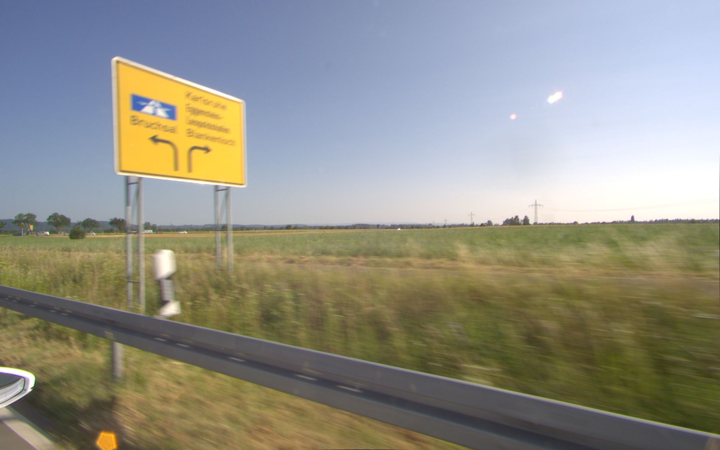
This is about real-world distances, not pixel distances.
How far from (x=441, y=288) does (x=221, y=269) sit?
491 centimetres

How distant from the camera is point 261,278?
21.7 ft

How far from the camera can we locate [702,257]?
7979 mm

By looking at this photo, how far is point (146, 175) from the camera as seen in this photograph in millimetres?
6135

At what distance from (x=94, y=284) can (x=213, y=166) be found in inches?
162

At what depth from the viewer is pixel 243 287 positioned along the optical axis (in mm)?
6369

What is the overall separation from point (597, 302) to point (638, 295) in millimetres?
472

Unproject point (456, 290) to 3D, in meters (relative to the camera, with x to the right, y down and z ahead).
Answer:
(1.31, 0.77, 5.05)

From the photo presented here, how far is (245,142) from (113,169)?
8.73 feet

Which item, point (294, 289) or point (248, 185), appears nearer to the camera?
point (294, 289)

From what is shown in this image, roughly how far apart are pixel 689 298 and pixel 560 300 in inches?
47.5

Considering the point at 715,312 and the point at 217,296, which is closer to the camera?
the point at 715,312

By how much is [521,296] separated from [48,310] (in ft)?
19.3

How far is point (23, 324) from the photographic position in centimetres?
596

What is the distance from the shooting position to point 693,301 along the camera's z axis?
388 centimetres

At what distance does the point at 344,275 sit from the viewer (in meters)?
6.34

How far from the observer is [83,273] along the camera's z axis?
9.10 m

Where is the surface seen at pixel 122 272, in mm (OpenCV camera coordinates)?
(-5931, 981, 9171)

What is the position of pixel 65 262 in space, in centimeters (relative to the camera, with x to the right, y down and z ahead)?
(-924, 93, 1152)

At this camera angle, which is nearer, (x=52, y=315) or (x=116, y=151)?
(x=52, y=315)

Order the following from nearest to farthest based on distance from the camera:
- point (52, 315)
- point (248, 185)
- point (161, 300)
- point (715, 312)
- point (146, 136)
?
point (161, 300), point (715, 312), point (52, 315), point (146, 136), point (248, 185)

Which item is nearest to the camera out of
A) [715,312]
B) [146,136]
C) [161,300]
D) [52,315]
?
[161,300]

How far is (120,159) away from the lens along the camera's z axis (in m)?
5.78
